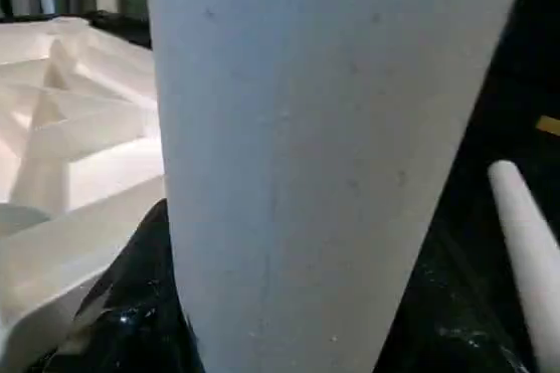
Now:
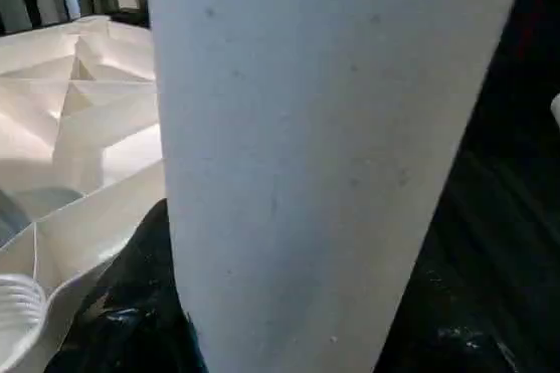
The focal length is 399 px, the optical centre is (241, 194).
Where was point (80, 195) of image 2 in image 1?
[48, 216]
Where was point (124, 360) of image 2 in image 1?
on the gripper
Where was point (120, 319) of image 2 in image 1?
on the gripper
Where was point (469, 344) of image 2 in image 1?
on the gripper
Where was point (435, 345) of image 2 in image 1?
on the gripper
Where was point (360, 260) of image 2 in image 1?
out of view
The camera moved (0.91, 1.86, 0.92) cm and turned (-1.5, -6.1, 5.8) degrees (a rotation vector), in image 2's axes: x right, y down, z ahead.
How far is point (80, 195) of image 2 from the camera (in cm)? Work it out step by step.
Match in image 1: (48, 216)
Lens distortion: small
With the camera's turn undone = (48, 216) rotated by (1.5, 6.1, -5.8) degrees = (101, 221)
Shift in y = 221 - 195 = 26 px
Pixels from centre = 221 - 194 = 27 px
Depth = (focal length · move down - pixels from centre · move ahead) / shift = (399 · 1.86 - 27 · 0.92) / 26 = (742.14 - 24.84) / 26 = 717.3 / 26 = 27.6 cm
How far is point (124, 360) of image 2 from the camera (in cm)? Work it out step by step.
Match in image 1: it moves with the camera, so can't triangulate
Depth by eye ≈ 6.0 cm
